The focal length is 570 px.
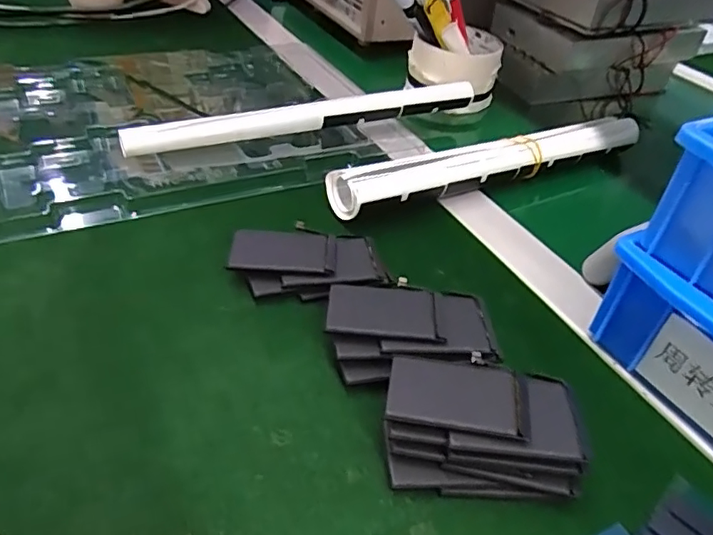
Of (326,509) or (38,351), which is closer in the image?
(326,509)

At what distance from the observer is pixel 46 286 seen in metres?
0.303

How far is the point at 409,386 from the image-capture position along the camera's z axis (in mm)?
240

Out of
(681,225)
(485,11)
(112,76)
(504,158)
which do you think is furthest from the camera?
(485,11)

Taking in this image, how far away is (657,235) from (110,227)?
0.304 meters

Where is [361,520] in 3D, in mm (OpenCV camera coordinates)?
(2, 101, 225)

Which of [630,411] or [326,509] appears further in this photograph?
[630,411]

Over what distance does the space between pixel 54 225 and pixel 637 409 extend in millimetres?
339

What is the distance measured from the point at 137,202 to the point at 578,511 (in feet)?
0.973

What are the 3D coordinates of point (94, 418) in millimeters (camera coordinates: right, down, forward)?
(-114, 65, 246)

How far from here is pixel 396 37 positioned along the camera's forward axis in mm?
609

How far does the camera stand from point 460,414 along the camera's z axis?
22.9 cm

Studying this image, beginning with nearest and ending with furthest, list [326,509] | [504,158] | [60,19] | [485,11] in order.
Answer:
[326,509]
[504,158]
[60,19]
[485,11]

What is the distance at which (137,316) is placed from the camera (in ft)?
0.961

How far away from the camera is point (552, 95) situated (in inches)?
22.70

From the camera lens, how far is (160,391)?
0.845 feet

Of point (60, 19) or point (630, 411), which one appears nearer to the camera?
point (630, 411)

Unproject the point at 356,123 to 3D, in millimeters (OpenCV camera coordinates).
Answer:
(0, -117, 460)

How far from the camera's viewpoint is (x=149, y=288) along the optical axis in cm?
30.9

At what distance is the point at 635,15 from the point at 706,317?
1.344 feet

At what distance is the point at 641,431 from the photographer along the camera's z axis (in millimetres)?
278

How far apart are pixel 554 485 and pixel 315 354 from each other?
0.125 m

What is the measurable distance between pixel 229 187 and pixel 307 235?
0.267 ft
